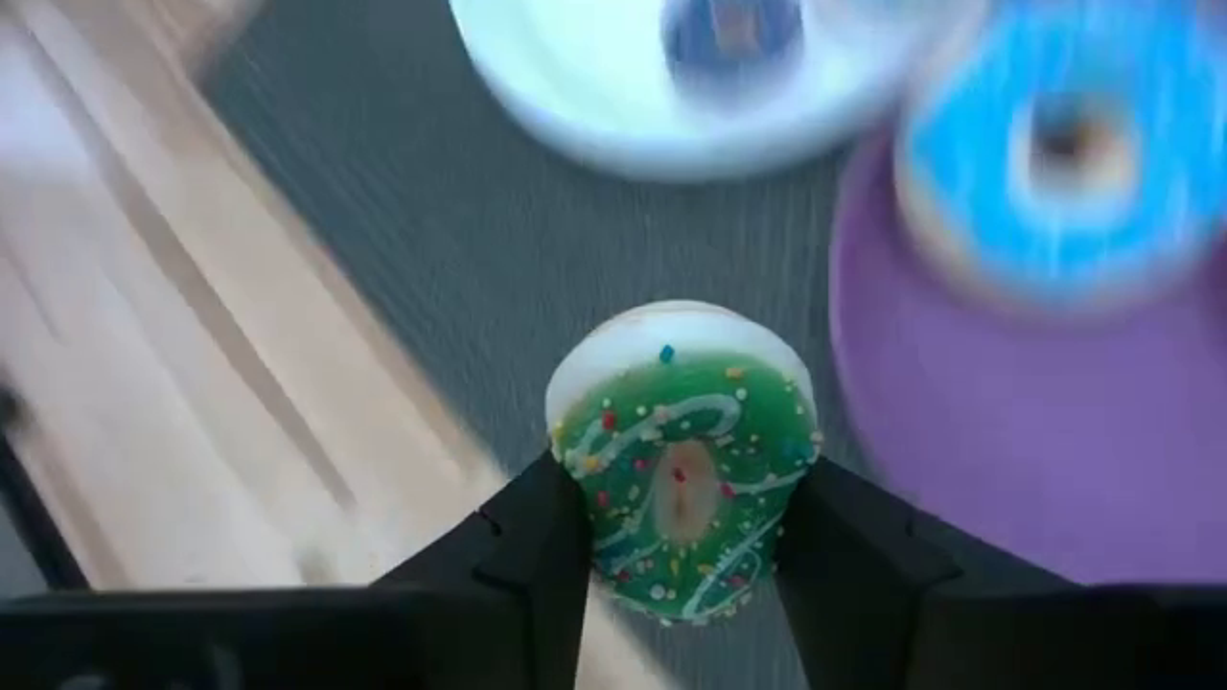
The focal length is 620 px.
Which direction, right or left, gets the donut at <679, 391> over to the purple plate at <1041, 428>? right
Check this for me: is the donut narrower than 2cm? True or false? false
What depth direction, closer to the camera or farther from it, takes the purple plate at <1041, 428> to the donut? closer
